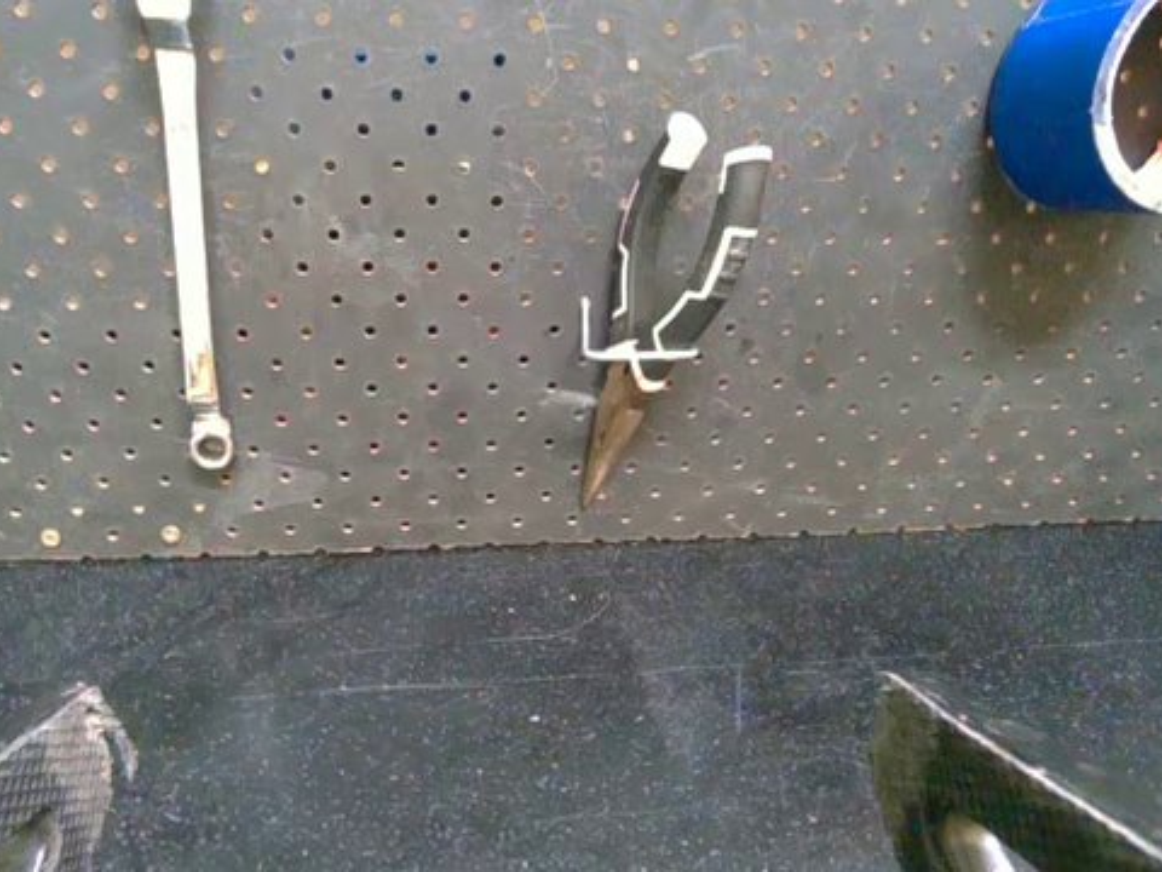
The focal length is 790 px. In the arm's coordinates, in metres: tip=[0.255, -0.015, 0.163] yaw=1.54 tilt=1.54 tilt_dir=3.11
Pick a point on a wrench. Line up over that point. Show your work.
Wrench: pixel (185, 221)
Where the gripper would land: below the image
Error right in the image ≈ -0.121 m
Error up in the image ≈ 0.222 m
Image right, in the arm's axes = (cos(yaw), sin(yaw)) = (cos(1.54), sin(1.54)) = (0.031, 1.000)
Image up, in the arm's axes = (-sin(yaw), cos(yaw)) = (-1.000, 0.031)
Move = error right × image right + error up × image up = -0.121 × (0.031, 1.000) + 0.222 × (-1.000, 0.031) = (-0.226, -0.114) m
New position = tip + move = (0.255, -0.015) + (-0.226, -0.114) = (0.029, -0.129) m
Distance to move = √((-0.226)² + (-0.114)²) = 0.253 m
Lined up before the move (within 0.02 m)? 0.253 ≥ 0.02, so no
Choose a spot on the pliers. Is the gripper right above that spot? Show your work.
Pliers: pixel (712, 274)
Where the gripper would land: below the image
Error right in the image ≈ 0.074 m
Error up in the image ≈ 0.213 m
Image right, in the arm's axes = (cos(yaw), sin(yaw)) = (cos(1.54), sin(1.54)) = (0.031, 1.000)
Image up, in the arm's axes = (-sin(yaw), cos(yaw)) = (-1.000, 0.031)
Move = error right × image right + error up × image up = 0.074 × (0.031, 1.000) + 0.213 × (-1.000, 0.031) = (-0.211, 0.081) m
New position = tip + move = (0.255, -0.015) + (-0.211, 0.081) = (0.044, 0.066) m
Distance to move = √((-0.211)² + 0.081²) = 0.226 m
Lined up (within 0.02 m)? 0.226 ≥ 0.02, so no
